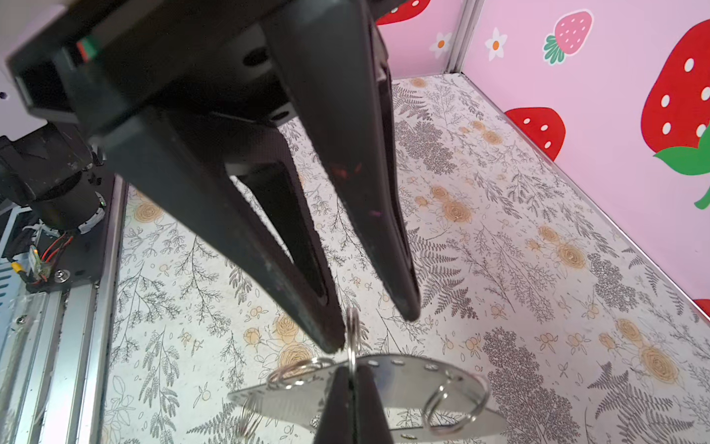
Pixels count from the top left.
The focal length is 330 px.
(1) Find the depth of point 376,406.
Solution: Around 8.0 cm
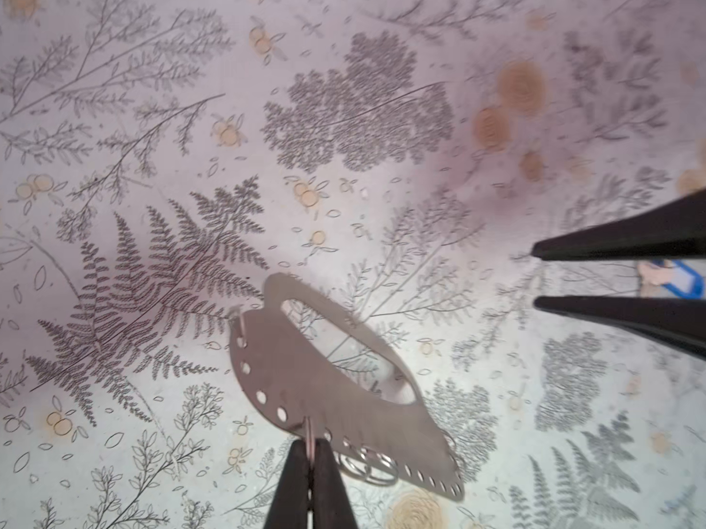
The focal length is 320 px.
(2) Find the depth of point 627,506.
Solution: Around 25.1 cm
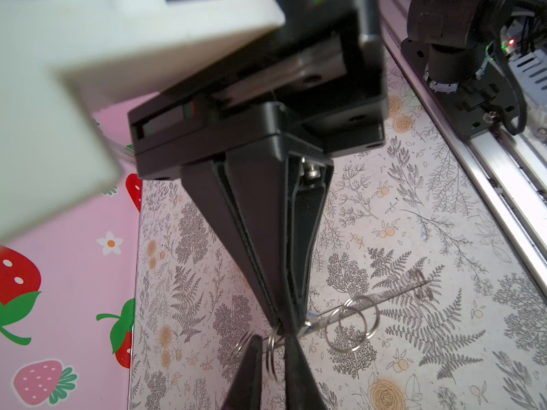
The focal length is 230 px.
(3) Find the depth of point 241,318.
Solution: Around 40.2 cm
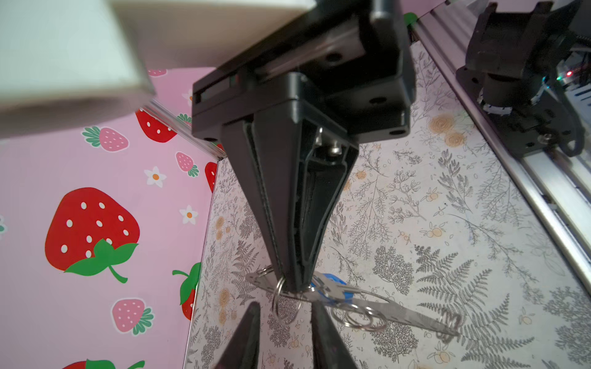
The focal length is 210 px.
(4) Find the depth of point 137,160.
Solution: Around 60.6 cm
